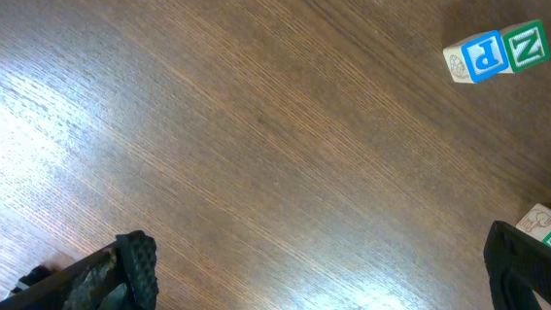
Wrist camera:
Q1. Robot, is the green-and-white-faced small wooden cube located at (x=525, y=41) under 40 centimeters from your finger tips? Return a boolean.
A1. true

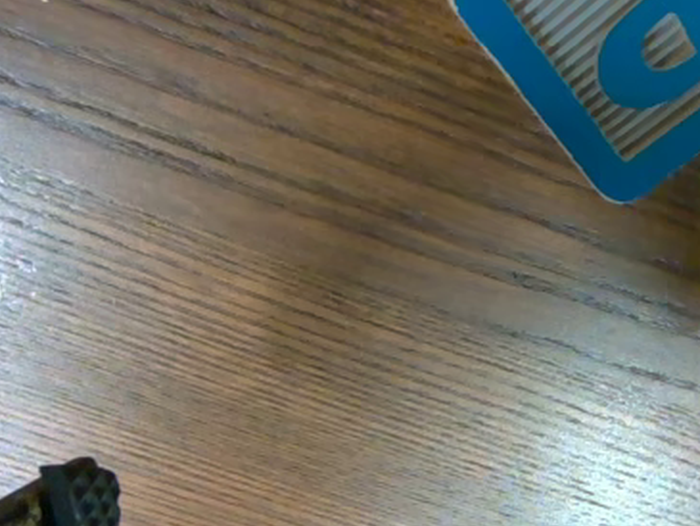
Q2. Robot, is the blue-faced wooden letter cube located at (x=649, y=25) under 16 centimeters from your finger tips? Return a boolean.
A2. true

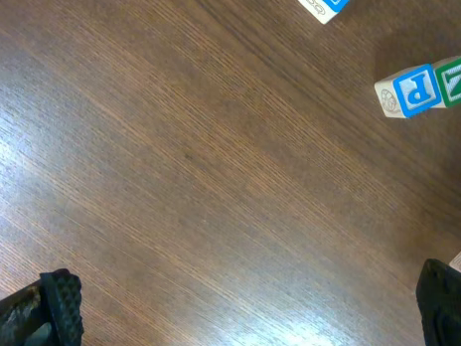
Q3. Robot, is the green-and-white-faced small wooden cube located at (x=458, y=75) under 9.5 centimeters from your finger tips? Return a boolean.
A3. false

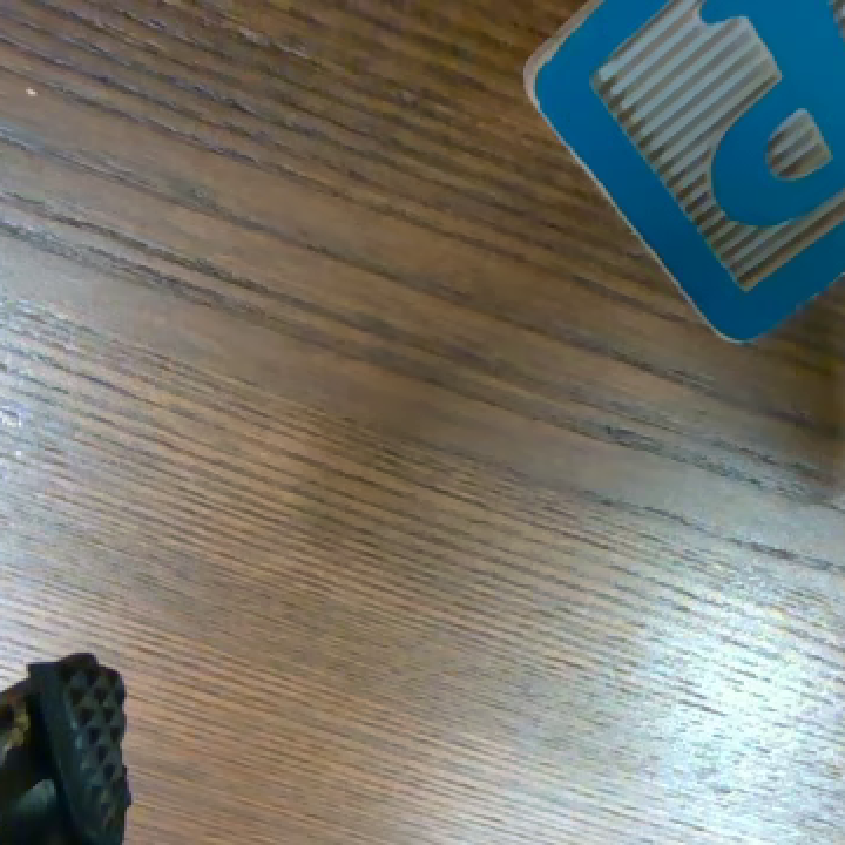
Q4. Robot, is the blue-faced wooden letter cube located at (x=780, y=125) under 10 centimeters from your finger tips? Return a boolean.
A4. true

